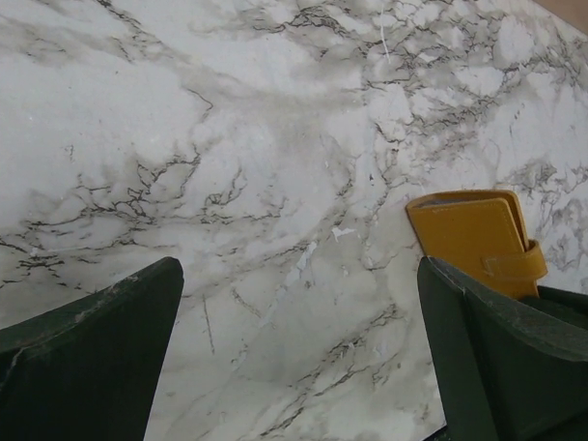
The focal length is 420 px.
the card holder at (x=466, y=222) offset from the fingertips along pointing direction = 91 millimeters
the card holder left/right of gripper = right
